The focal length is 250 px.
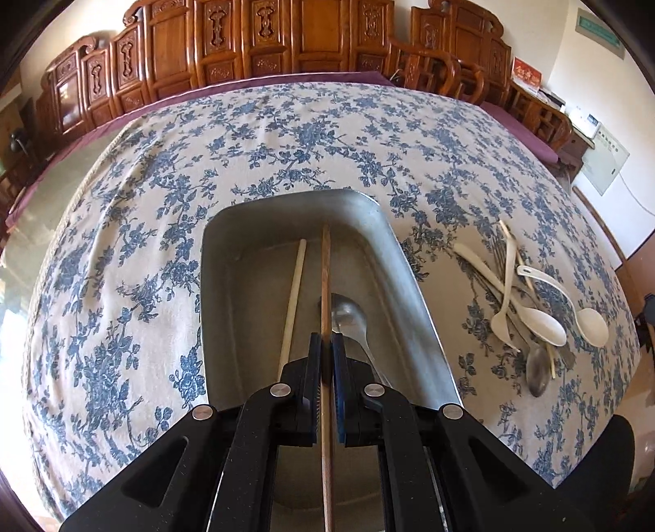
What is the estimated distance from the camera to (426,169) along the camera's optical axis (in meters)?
0.292

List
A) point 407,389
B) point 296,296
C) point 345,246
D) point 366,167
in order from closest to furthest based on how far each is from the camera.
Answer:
point 407,389 → point 296,296 → point 345,246 → point 366,167

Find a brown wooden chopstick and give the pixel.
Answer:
(326, 278)

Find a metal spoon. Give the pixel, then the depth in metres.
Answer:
[348,317], 0.183 metres

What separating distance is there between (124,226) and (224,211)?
6.98 inches

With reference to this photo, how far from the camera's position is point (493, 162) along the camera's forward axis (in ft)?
1.112

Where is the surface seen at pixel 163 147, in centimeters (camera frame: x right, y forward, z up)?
(-26.9, 30.7, 21.5)

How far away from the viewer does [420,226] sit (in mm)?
237

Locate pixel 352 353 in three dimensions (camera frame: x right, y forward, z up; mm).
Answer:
(18, 170, -52)

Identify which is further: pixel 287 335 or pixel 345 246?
pixel 345 246

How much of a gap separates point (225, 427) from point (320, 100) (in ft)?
1.670

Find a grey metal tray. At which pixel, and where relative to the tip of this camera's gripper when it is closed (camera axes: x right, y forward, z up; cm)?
(409, 278), offset (5.0, 1.6, 3.5)

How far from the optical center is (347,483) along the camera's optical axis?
124 mm

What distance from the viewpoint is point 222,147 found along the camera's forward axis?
0.296 meters

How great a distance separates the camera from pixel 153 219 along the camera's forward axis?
0.742ft

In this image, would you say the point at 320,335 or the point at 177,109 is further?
the point at 177,109

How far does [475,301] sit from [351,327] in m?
0.119

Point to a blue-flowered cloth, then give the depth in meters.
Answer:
(286, 135), 0.315 meters

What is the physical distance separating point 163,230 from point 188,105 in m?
0.419

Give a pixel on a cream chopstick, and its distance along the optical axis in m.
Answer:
(293, 303), 0.184 m

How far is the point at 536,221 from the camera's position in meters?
0.270

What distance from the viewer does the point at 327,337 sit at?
0.391 feet
